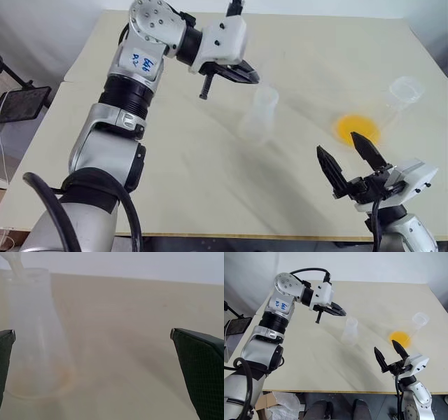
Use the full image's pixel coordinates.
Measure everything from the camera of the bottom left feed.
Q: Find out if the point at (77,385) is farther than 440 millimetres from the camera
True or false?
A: false
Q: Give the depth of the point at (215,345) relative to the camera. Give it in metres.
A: 0.078
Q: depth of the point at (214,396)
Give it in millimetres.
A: 76
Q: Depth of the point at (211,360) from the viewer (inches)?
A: 3.0
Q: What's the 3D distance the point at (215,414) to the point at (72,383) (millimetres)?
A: 215
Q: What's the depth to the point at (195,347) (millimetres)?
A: 87
